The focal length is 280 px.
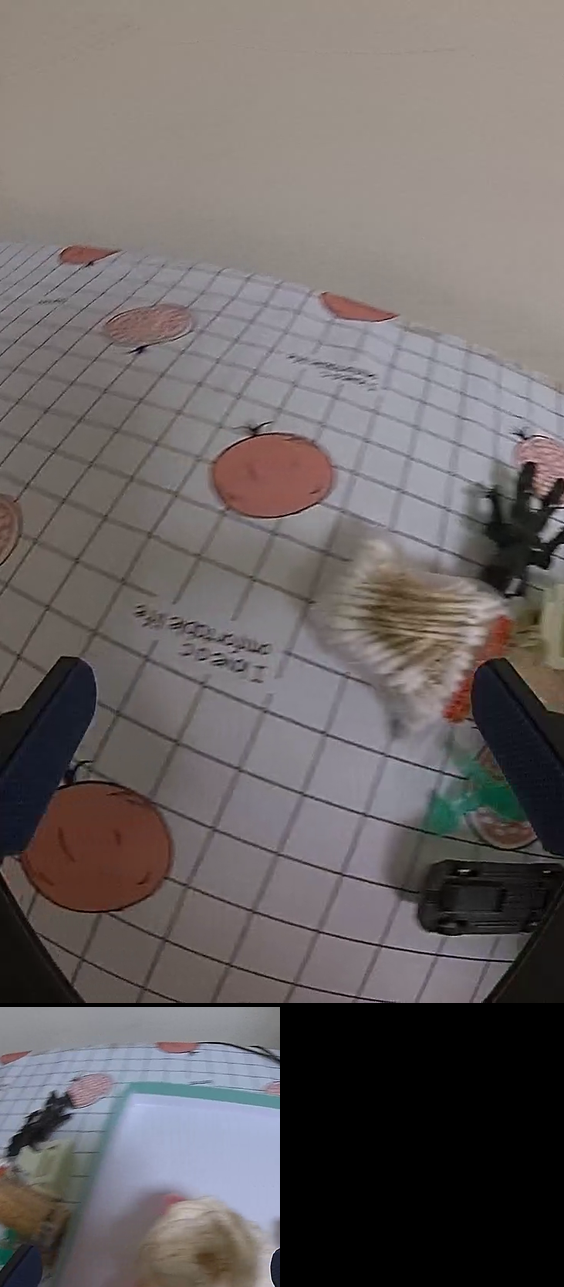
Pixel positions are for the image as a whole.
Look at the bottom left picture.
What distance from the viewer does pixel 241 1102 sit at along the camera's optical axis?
0.284m

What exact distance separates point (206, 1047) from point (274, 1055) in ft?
0.341

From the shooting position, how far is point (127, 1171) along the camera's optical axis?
25.6 centimetres

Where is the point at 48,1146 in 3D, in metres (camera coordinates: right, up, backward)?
(-0.089, 0.001, -0.259)

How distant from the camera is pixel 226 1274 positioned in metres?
0.142

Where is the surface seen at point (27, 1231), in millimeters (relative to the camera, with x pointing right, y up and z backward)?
(-89, -65, -198)

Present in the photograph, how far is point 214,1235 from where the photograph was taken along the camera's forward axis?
15.9 cm

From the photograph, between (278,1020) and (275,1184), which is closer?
(275,1184)

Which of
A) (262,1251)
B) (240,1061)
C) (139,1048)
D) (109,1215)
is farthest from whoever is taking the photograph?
(139,1048)

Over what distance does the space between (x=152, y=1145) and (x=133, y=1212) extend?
7.4 centimetres

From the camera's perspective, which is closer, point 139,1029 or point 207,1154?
point 207,1154

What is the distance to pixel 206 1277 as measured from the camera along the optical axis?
14.2cm

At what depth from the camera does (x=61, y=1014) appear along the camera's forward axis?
43.7 centimetres

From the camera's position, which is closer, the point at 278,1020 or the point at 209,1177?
the point at 209,1177

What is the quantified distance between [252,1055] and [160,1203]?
274 millimetres

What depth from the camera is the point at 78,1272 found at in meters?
0.200

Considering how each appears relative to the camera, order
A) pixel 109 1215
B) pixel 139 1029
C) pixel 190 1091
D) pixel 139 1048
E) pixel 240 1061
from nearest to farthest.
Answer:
pixel 109 1215, pixel 190 1091, pixel 240 1061, pixel 139 1048, pixel 139 1029

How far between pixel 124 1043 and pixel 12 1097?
18.9 centimetres

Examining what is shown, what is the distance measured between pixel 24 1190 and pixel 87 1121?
0.117m

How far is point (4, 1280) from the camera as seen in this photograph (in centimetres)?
7.4

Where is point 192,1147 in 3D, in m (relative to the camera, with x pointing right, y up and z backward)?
(0.051, -0.001, -0.265)

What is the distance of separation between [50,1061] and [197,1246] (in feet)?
1.221

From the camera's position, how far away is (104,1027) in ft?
1.471
